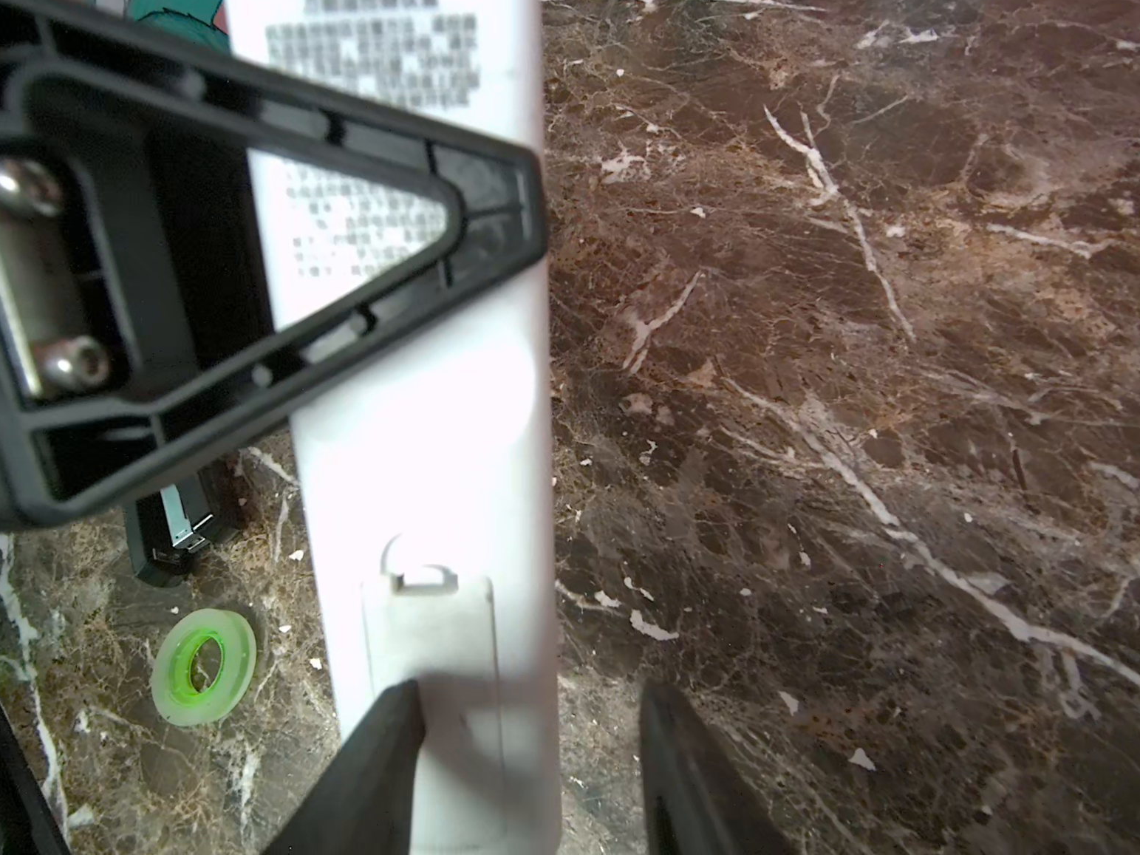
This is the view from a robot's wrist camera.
- the green tape roll at <202, 664> width (real): 5 centimetres
